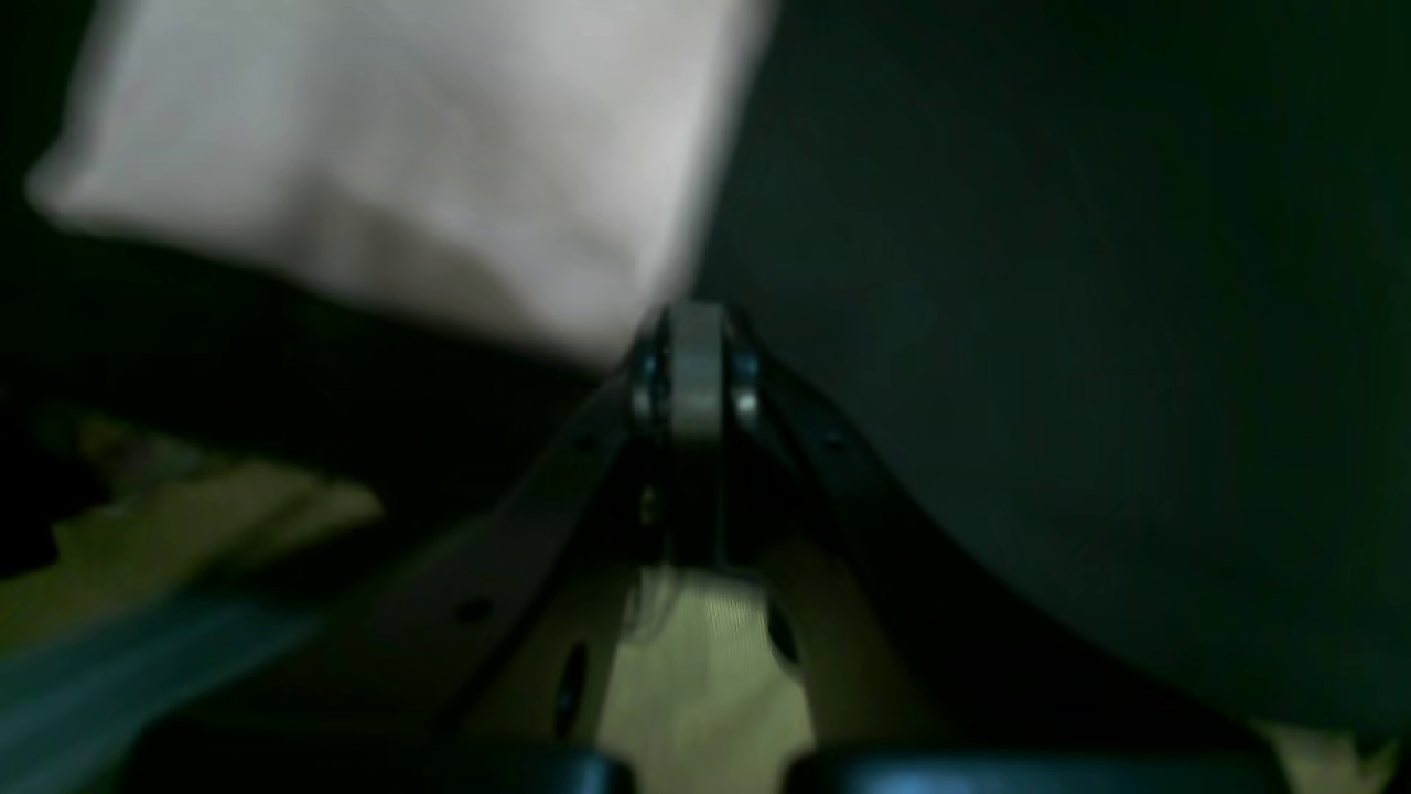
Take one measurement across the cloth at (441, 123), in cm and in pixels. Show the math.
Real span ≈ 19.7 cm
Endpoints: (90, 32), (708, 192)
Span in pixels = √((708 − 90)² + (192 − 32)²) = 638 px
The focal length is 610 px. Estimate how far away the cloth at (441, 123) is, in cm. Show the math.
Distance = focal length × real span / span in pixels = 610 × 19.7 / 638 = 18.8 cm
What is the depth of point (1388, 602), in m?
0.18
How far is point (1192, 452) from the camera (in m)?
0.18
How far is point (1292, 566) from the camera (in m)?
0.18
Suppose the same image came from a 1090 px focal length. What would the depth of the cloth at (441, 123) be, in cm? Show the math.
Distance = focal length × real span / span in pixels = 1090 × 19.7 / 638 = 33.7 cm
